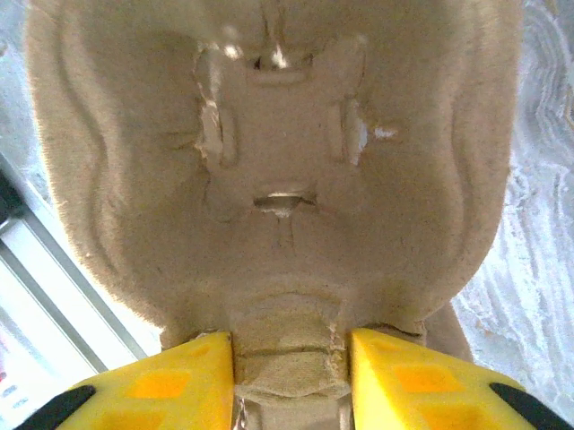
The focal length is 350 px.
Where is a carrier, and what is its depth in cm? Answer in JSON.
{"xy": [278, 179], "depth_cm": 12.3}
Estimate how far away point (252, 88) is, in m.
0.113
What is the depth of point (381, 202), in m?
0.109
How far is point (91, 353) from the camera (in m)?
0.225
